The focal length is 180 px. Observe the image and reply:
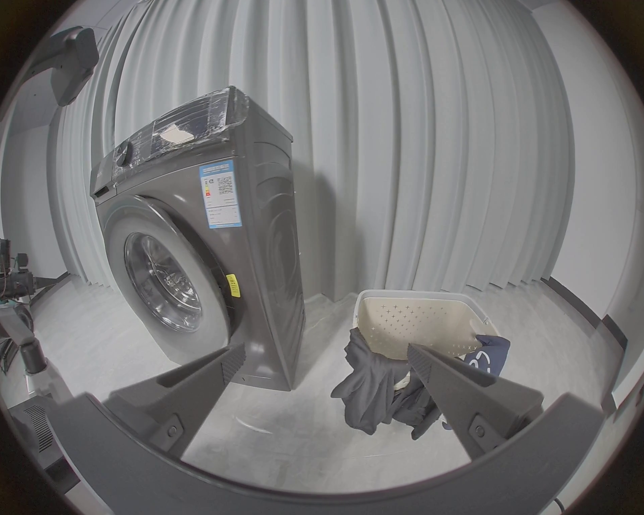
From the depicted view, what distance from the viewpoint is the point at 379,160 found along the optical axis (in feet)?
2.275

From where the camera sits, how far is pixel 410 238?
82.8cm

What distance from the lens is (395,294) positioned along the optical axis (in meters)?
0.509

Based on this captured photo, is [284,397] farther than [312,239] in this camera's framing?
No

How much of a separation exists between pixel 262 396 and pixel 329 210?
80.5 cm

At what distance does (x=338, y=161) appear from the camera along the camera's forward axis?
2.219ft

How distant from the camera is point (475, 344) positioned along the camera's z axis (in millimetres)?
370

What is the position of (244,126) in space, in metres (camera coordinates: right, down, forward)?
(-0.126, -0.214, 0.231)

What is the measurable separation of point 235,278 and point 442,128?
104.7cm

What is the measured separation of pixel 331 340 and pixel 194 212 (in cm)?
72.3

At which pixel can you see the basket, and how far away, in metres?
[423,321], 0.522 metres

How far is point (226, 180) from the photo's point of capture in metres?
0.243

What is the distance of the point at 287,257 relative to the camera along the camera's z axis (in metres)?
0.517

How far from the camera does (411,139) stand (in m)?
0.655

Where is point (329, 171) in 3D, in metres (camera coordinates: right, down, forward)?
(0.034, -0.375, 0.719)

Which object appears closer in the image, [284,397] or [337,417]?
[337,417]

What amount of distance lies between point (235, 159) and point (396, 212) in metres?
0.795
